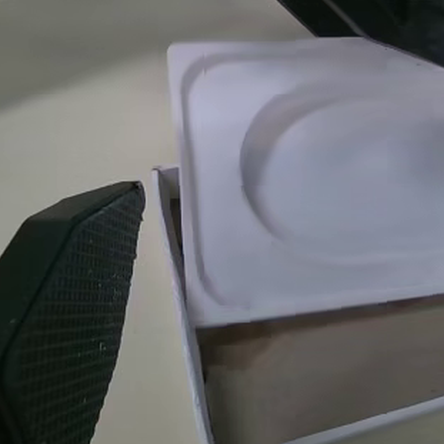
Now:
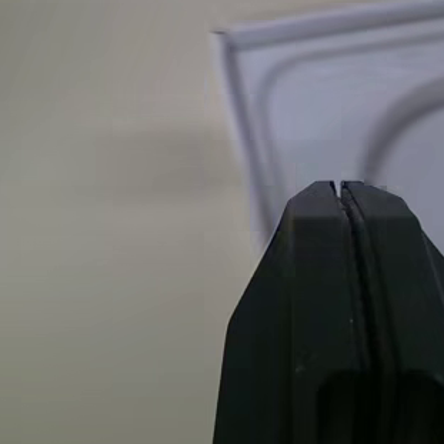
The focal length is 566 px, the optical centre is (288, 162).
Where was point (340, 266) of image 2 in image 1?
on the gripper
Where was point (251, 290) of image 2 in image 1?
on the gripper
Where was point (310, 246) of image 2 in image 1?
on the gripper
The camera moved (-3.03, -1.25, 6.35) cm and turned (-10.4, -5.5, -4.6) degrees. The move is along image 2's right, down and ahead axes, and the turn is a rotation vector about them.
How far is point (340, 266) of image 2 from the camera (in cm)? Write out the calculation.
In image 1: it moves with the camera, so can't triangulate
Depth ≈ 6.8 cm
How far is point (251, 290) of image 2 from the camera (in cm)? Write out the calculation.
In image 1: it moves with the camera, so can't triangulate
Depth ≈ 6.9 cm
